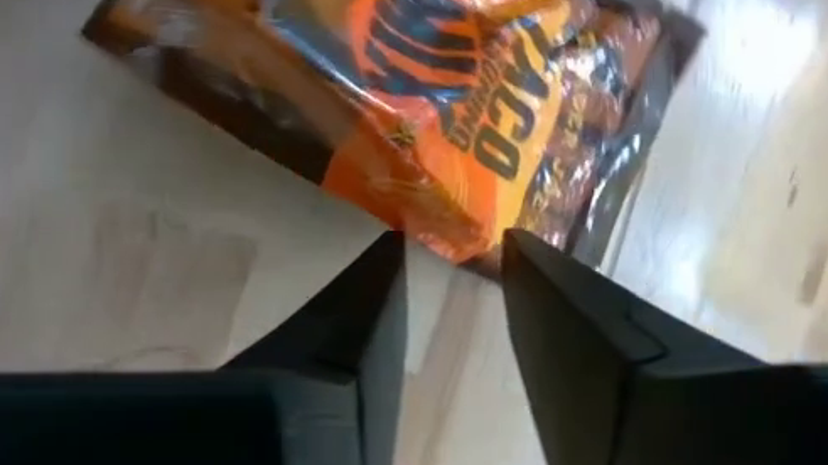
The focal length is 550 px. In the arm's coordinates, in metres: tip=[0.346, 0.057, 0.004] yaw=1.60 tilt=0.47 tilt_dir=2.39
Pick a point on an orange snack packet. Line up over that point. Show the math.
Orange snack packet: at (419, 95)
Spot straight below the gripper: (457, 256)
Offset right in the image ≈ -0.013 m
Offset up in the image ≈ 0.031 m
Image right, in the arm's axes = (cos(yaw), sin(yaw)) = (cos(1.60), sin(1.60)) = (-0.029, 1.000)
Image up, in the arm's axes = (-sin(yaw), cos(yaw)) = (-1.000, -0.029)
Move = offset right × image right + offset up × image up = -0.013 × (-0.029, 1.000) + 0.031 × (-1.000, -0.029) = (-0.031, -0.014) m
Target = tip + move = (0.346, 0.057) + (-0.031, -0.014) = (0.315, 0.043) m
Length of the move = √((-0.031)² + (-0.014)²) = 0.034 m
Lined up before moving (within 0.02 m)? 0.034 ≥ 0.02, so no
